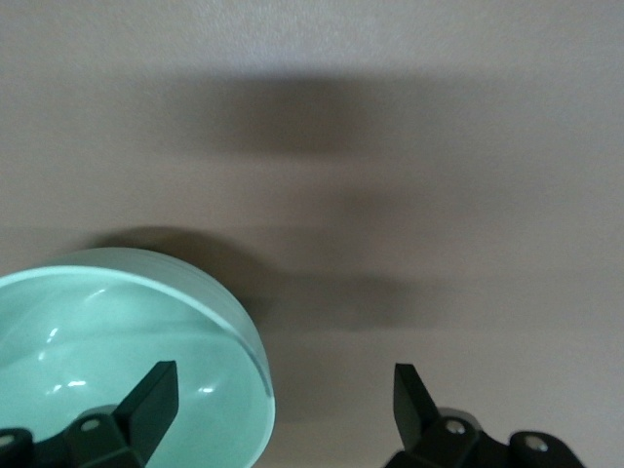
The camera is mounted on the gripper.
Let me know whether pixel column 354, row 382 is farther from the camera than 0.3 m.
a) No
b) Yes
a) No
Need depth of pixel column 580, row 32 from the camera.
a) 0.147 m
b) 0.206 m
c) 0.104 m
a) 0.147 m
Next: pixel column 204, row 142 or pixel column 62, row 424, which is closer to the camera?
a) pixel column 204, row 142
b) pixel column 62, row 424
a) pixel column 204, row 142
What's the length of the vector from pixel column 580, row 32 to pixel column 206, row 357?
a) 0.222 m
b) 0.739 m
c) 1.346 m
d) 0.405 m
a) 0.222 m
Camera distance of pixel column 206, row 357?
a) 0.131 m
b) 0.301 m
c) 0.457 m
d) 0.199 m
d) 0.199 m
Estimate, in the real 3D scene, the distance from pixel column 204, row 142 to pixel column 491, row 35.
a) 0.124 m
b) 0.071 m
a) 0.124 m
